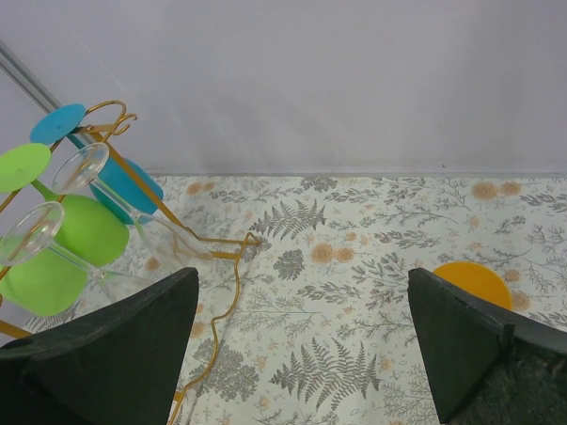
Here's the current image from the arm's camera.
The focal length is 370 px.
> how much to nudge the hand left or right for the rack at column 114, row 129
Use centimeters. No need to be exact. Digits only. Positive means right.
-22
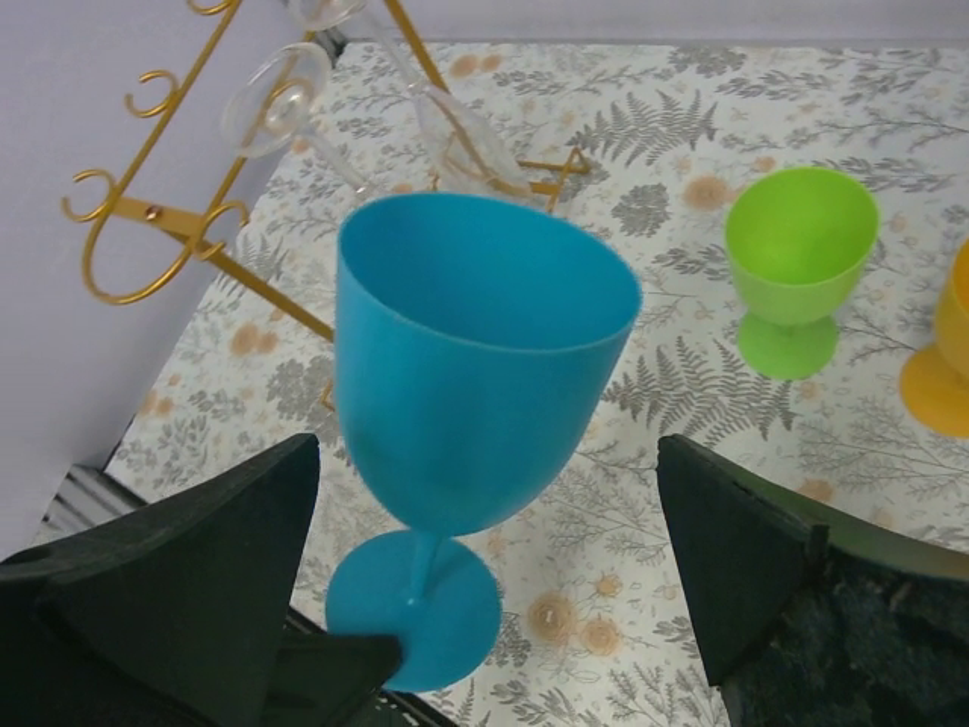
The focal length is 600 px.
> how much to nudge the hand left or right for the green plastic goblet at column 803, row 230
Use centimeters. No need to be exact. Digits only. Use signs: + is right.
21
